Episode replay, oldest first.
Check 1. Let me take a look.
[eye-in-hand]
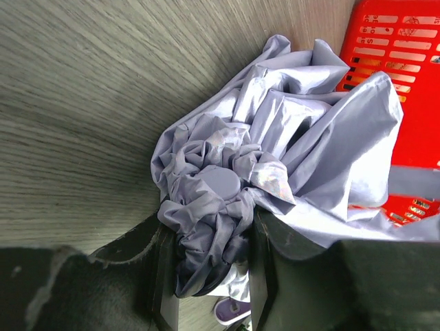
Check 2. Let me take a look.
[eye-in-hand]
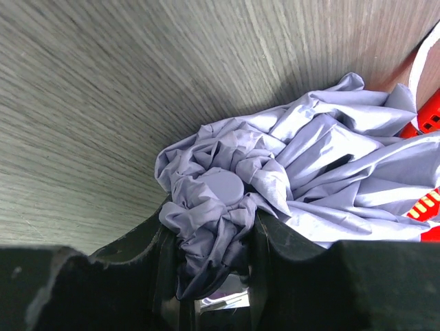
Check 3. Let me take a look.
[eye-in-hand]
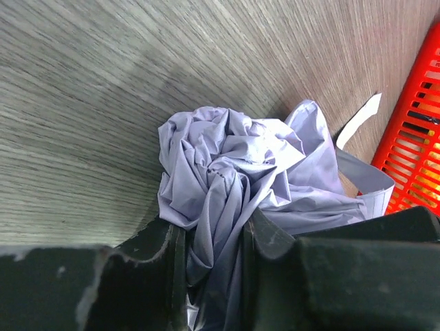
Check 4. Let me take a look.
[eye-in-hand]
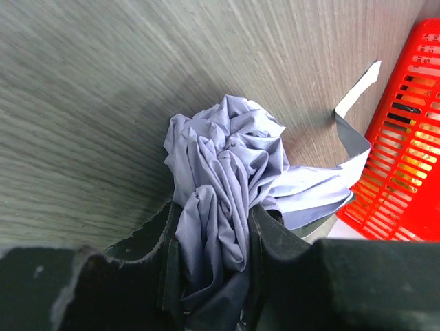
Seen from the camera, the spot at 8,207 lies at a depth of 90 mm.
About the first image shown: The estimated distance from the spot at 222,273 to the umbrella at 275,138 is 79 mm.
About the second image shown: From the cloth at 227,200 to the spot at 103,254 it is 49 mm.
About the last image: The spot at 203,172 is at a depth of 110 mm.
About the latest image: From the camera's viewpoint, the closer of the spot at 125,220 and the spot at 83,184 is the spot at 83,184.
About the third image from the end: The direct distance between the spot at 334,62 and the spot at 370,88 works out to 90 mm.
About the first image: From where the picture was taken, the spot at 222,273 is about 106 mm away.
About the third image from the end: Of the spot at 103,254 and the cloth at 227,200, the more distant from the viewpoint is the cloth at 227,200.
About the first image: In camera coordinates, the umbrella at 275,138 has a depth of 151 mm.
